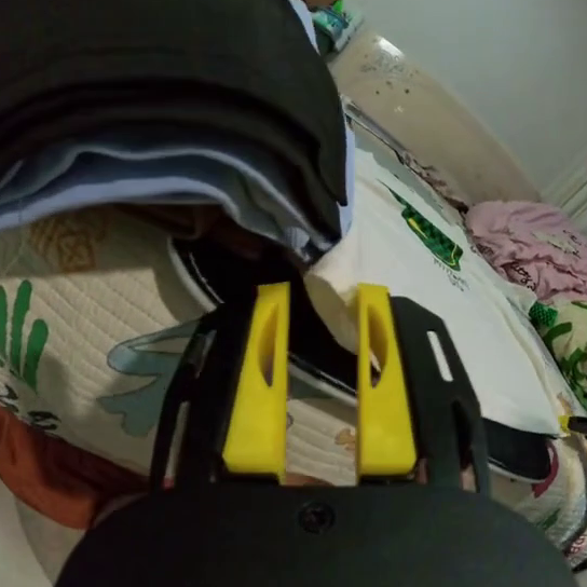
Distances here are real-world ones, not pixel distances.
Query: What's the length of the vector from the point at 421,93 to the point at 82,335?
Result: 119.0 inches.
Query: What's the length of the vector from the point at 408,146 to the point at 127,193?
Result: 114.4 inches.
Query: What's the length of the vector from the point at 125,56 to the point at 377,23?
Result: 122.2 inches.
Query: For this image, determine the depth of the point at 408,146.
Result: 96.5 inches.
